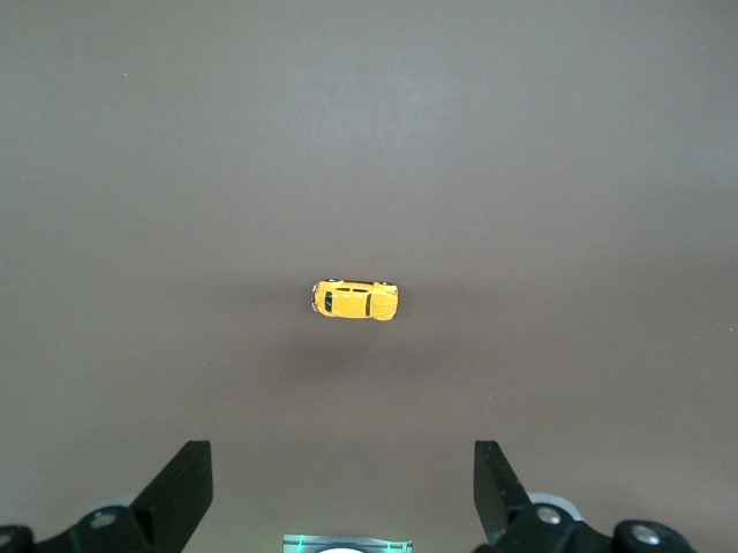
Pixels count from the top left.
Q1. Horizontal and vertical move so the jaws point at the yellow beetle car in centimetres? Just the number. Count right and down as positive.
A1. (-3.4, -0.6)

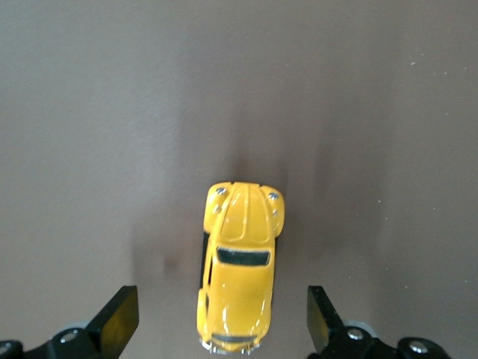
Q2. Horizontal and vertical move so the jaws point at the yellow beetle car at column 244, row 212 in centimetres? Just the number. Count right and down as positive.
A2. (+1.2, -4.5)

